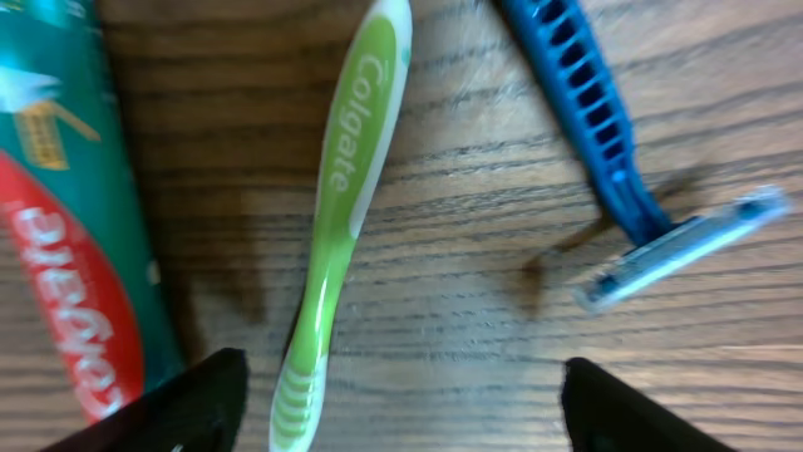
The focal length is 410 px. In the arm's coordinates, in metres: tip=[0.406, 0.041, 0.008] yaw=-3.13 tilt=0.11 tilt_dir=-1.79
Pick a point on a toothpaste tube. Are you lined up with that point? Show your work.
Toothpaste tube: at (63, 226)
Going straight down, the gripper lands at: (397, 329)
Error right in the image ≈ -0.066 m
Error up in the image ≈ 0.037 m
Image right, in the arm's axes = (cos(yaw), sin(yaw)) = (cos(-3.13), sin(-3.13)) = (-1.000, -0.012)
Image up, in the arm's axes = (-sin(yaw), cos(yaw)) = (0.012, -1.000)
Move = error right · image right + error up · image up = -0.066 · (-1.000, -0.012) + 0.037 · (0.012, -1.000) = (0.066, -0.036) m
New position = tip + move = (0.406, 0.041) + (0.066, -0.036) = (0.472, 0.005) m
Distance to move = √(0.066² + (-0.036)²) = 0.075 m
Lined up (within 0.02 m)? 0.075 ≥ 0.02, so no
